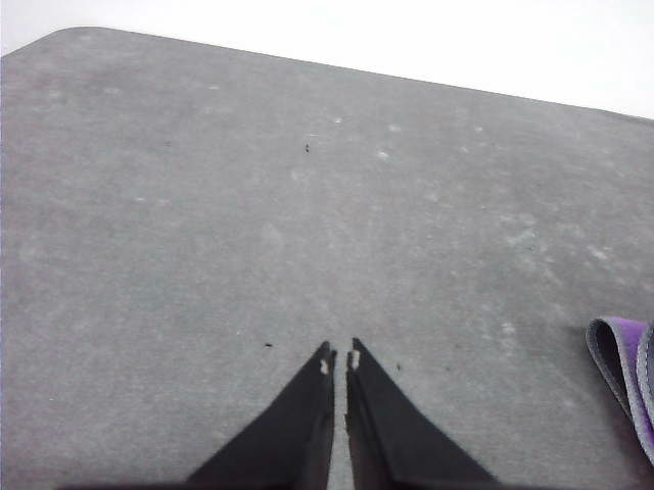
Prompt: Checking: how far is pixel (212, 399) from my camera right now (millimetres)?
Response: 225mm

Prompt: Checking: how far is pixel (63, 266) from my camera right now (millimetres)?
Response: 278mm

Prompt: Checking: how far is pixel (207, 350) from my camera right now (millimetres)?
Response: 247mm

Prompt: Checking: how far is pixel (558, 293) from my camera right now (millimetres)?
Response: 339mm

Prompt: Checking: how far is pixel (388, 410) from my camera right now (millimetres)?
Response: 88mm

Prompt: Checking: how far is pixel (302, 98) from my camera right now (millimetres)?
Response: 565mm

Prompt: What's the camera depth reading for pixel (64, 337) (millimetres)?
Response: 239mm

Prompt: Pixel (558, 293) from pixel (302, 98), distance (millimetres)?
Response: 372mm

